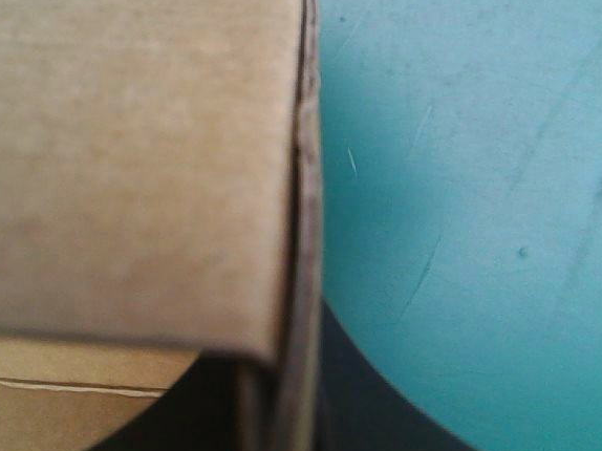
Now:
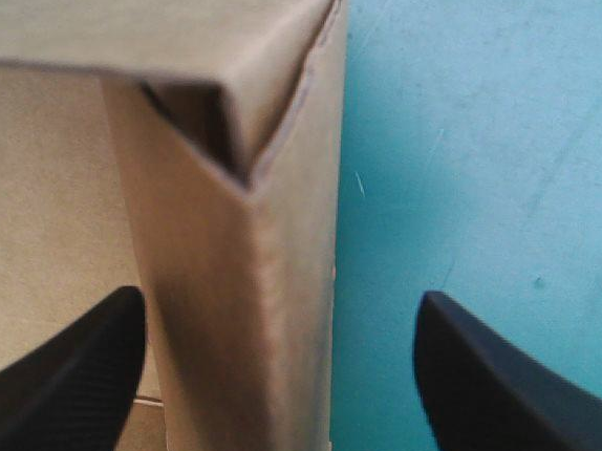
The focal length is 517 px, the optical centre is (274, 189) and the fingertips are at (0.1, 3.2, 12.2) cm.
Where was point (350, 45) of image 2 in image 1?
[343, 29]
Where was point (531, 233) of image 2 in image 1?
[514, 205]
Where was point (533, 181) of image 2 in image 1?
[516, 155]
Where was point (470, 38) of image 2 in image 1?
[455, 20]
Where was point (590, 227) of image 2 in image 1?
[570, 197]
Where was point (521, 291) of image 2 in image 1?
[506, 260]
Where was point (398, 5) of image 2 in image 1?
out of view
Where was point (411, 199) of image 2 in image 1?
[400, 175]
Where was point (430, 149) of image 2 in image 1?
[418, 126]
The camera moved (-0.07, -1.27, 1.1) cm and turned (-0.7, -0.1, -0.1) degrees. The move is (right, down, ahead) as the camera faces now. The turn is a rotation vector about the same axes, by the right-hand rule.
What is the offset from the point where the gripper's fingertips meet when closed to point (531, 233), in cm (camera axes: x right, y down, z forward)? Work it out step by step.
In image 1: (514, 205)
Lens distortion: small
Without the rotation = (514, 205) rotated by (0.7, 0.1, 0.1) degrees = (515, 199)
Shift in y = 199 - 233 = -34 px
Pixels from centre = 199 - 189 = 10 px
Depth = (focal length · move down - pixels from centre · move ahead) / shift = (517 · (-1.27) - 10 · 1.1) / (-34) = (-656.59 - 11) / (-34) = -667.59 / (-34) = 19.6 cm
Right of the camera ≈ 9.6 cm
Down from the camera ≈ 1.6 cm
Offset = (right, down, depth) - fingertips = (9.6, 1.6, 19.6) - (0.1, 3.2, 12.2) = (9.5, -1.6, 7.4) cm
Between the fingers? no
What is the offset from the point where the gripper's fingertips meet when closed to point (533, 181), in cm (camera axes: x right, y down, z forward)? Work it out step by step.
In image 1: (516, 155)
Lens distortion: small
Without the rotation = (516, 155) rotated by (0.7, 0.1, 0.1) degrees = (517, 149)
Shift in y = 149 - 181 = -32 px
Pixels from centre = 149 - 189 = -40 px
Depth = (focal length · move down - pixels from centre · move ahead) / shift = (517 · (-1.27) - (-40) · 1.1) / (-32) = (-656.59 - (-44)) / (-32) = -612.59 / (-32) = 19.1 cm
Right of the camera = (x - centre x) · depth / focal length = (533 - 274) · 19.1 / 517 = 9.6 cm
Down from the camera = (y - centre y) · depth / focal length = (181 - 189) · 19.1 / 517 = -0.3 cm
Offset = (right, down, depth) - fingertips = (9.6, -0.3, 19.1) - (0.1, 3.2, 12.2) = (9.5, -3.5, 6.9) cm
Between the fingers? no
